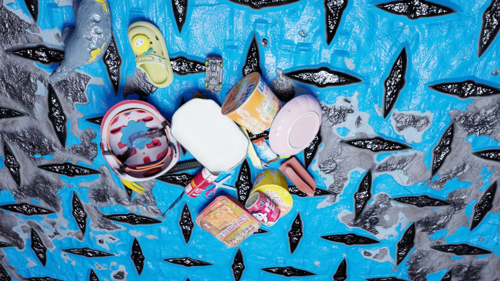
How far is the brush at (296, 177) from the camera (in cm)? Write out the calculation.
Opposite edges: (282, 163), (313, 196)
Physical span across the line of sight ≈ 14.4 cm
Apparent span = √((313 − 282)² + (196 − 163)²) = 45 px
Focal length ≈ 360 px
Distance = focal length × physical span ÷ apparent span = 360 × 14.4 ÷ 45 = 115.2 cm
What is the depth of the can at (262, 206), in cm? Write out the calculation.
Opposite edges: (248, 197), (277, 220)
Physical span across the line of sight ≈ 11.1 cm
Apparent span = √((277 − 248)² + (220 − 197)²) = 37 px
Distance = focal length × physical span ÷ apparent span = 360 × 11.1 ÷ 37 = 108.0 cm
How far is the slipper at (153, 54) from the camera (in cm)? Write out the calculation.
Opposite edges: (142, 21), (160, 87)
Physical span across the line of sight ≈ 18.8 cm
Apparent span = √((160 − 142)² + (87 − 21)²) = 68 px
Distance = focal length × physical span ÷ apparent span = 360 × 18.8 ÷ 68 = 99.5 cm
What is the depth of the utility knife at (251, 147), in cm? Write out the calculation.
Opposite edges: (240, 126), (259, 168)
Physical span across the line of sight ≈ 14.3 cm
Apparent span = √((259 − 240)² + (168 − 126)²) = 46 px
Distance = focal length × physical span ÷ apparent span = 360 × 14.3 ÷ 46 = 111.9 cm
